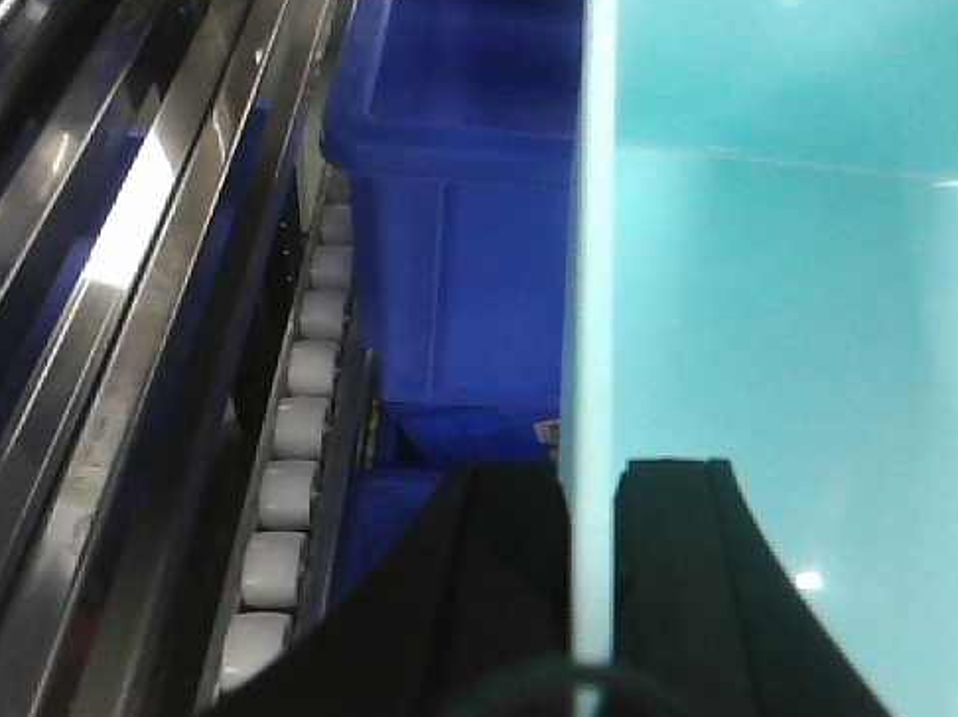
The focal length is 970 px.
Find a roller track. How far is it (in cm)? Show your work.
Pixel: (288, 467)
Edges: (261, 437), (351, 459)
Apparent size = sqrt((351 - 261)^2 + (459 - 437)^2) = 93 px
Physical size ≈ 4.6 cm
Distance = focal length * physical size / apparent size = 970 * 4.6 / 93 = 48.0 cm
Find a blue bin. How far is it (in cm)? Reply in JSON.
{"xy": [911, 308], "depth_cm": 23.4}
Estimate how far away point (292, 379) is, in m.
0.55
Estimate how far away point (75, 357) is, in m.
0.47
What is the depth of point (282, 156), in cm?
63.5
